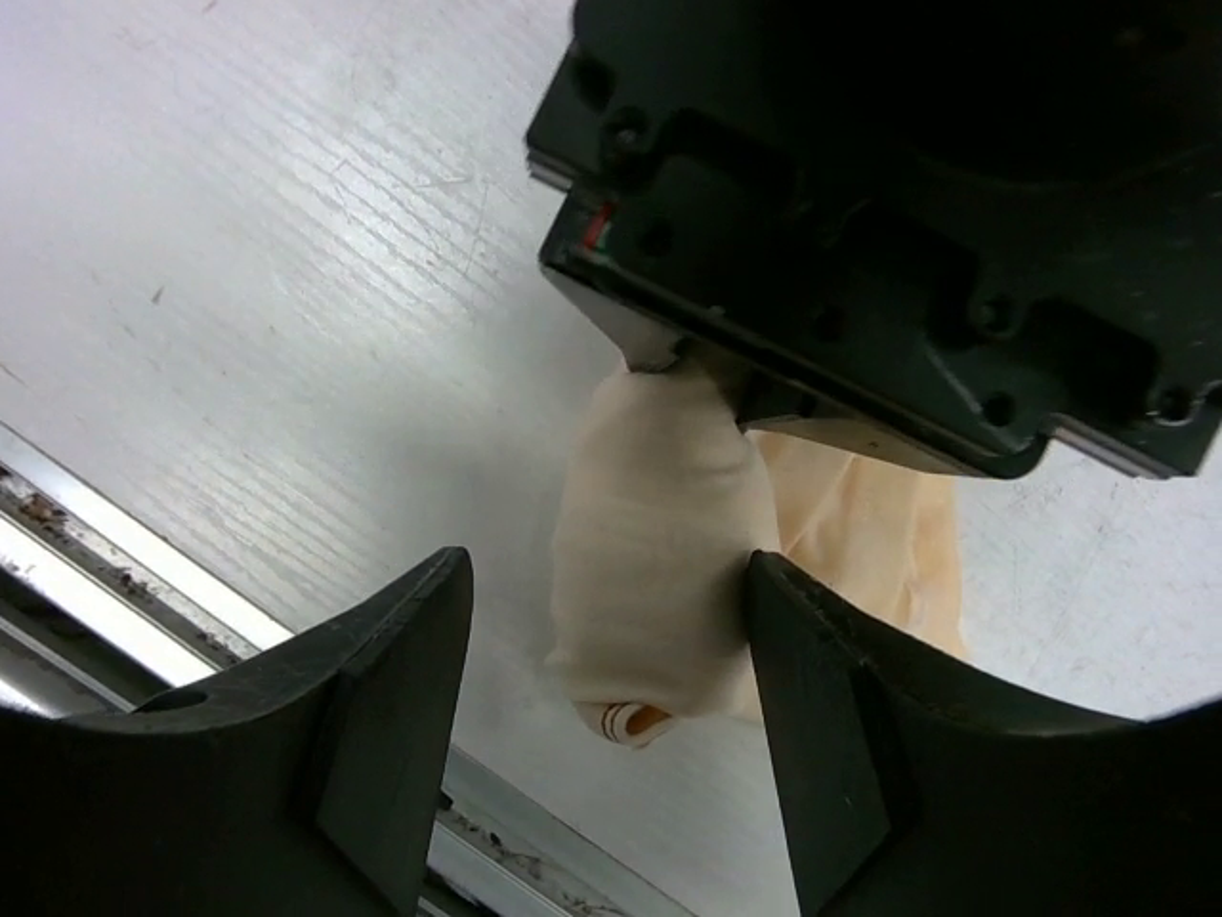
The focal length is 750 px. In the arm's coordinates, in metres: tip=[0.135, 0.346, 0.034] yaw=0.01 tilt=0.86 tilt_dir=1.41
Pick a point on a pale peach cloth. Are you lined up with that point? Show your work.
Pale peach cloth: at (673, 495)
Where the gripper would land if it went straight down: (592, 550)
Error right in the picture ≈ 0.014 m
Error up in the picture ≈ 0.011 m
Picture right, in the arm's axes = (cos(yaw), sin(yaw)) = (cos(0.01), sin(0.01)) = (1.000, 0.010)
Picture up, in the arm's axes = (-sin(yaw), cos(yaw)) = (-0.010, 1.000)
Move = error right · picture right + error up · picture up = 0.014 · (1.000, 0.010) + 0.011 · (-0.010, 1.000) = (0.014, 0.011) m
Goal = tip + move = (0.135, 0.346) + (0.014, 0.011) = (0.149, 0.357) m
Distance to move = √(0.014² + 0.011²) = 0.018 m
Lined up (within 0.02 m)? 0.018 < 0.02, so yes
